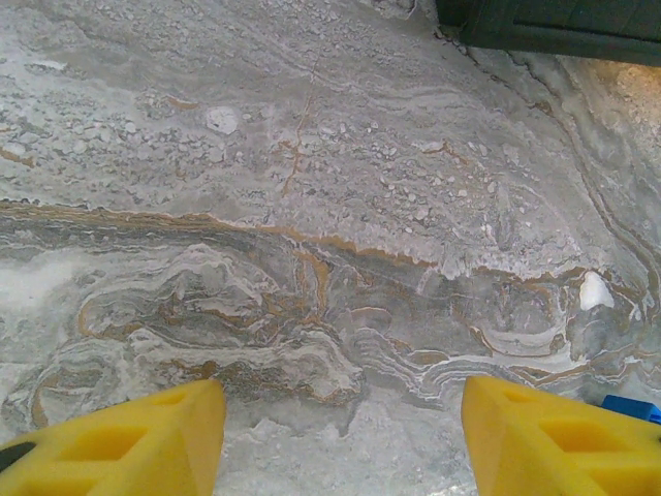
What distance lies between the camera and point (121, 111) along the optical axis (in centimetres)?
13.0

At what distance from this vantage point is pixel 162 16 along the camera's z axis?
0.456 ft

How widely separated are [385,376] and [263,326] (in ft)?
0.160

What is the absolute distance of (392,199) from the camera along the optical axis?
0.522ft

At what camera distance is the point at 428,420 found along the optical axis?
15.1cm

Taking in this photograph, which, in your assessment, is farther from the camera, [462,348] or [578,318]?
[578,318]

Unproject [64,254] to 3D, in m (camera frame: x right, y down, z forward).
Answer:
(-0.081, 0.002, 0.120)

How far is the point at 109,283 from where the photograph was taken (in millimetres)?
123

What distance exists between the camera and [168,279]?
0.128 m

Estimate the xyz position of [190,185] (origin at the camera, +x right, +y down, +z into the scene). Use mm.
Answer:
(-48, -21, 135)

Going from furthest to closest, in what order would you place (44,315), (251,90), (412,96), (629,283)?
1. (629,283)
2. (412,96)
3. (251,90)
4. (44,315)

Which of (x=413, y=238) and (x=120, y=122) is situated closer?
(x=120, y=122)

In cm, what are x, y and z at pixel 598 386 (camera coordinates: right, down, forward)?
(11.9, 6.2, 18.1)

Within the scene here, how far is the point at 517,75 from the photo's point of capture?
190 millimetres

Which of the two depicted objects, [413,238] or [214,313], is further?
[413,238]

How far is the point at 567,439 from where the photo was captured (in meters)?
0.070

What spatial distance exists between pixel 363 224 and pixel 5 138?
0.116 meters

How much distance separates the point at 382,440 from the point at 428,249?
73mm

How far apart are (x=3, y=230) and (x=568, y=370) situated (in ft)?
0.707

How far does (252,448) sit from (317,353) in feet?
0.119

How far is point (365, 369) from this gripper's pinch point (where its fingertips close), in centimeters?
5.4

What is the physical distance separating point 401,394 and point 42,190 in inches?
5.34

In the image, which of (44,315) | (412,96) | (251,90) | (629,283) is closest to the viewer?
(44,315)

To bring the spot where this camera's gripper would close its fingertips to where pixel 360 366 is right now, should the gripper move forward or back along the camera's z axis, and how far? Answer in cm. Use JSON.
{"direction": "forward", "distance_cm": 5.3}

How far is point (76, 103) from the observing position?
0.126 meters

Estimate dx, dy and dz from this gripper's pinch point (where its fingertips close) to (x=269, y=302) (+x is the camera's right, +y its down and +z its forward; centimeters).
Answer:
(-2.4, -1.7, 4.5)

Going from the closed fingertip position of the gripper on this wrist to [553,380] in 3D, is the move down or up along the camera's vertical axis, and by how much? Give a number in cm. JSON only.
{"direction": "down", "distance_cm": 2.2}
